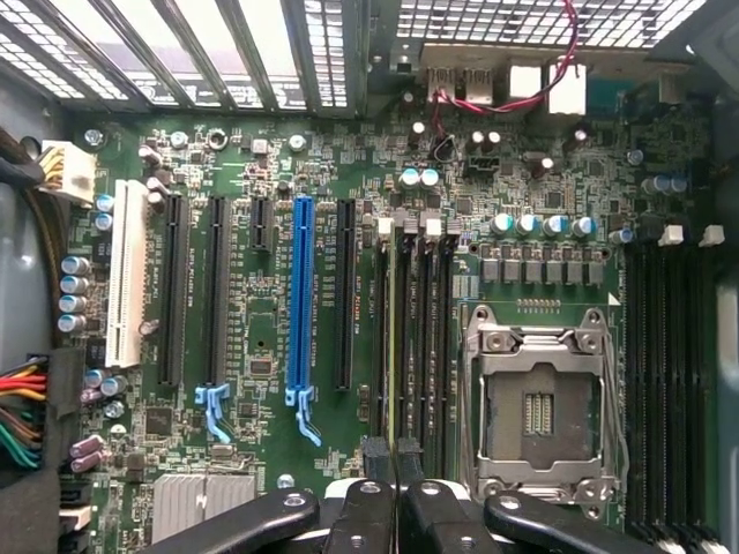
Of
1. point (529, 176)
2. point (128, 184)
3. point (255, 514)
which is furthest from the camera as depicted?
point (529, 176)

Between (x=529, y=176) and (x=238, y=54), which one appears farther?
(x=529, y=176)

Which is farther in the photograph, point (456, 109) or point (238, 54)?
point (456, 109)

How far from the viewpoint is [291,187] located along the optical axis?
22.5 cm

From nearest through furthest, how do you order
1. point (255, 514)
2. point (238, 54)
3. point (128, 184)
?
point (255, 514)
point (238, 54)
point (128, 184)

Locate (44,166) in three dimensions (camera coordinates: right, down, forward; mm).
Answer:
(-137, -49, 189)

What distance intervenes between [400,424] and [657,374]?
129 millimetres

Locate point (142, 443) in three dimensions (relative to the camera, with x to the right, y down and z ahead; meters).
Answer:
(-0.108, 0.077, 0.216)

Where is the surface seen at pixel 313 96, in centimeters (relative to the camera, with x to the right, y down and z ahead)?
(-2.5, -8.4, 20.5)

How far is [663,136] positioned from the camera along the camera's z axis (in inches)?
9.12

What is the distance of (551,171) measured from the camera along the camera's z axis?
22.8 centimetres

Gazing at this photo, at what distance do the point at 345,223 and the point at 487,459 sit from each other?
5.15 inches

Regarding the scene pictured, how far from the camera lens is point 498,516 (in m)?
0.088

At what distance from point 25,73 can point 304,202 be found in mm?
126

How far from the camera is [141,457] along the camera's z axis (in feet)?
0.704

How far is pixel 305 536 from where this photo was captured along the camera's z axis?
0.085 m

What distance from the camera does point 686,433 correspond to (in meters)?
0.221

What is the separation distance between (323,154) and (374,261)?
0.195ft

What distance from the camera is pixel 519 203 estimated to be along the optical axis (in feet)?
0.746

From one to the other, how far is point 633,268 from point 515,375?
0.263 ft

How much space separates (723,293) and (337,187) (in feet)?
0.656

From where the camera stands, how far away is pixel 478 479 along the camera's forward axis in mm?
215
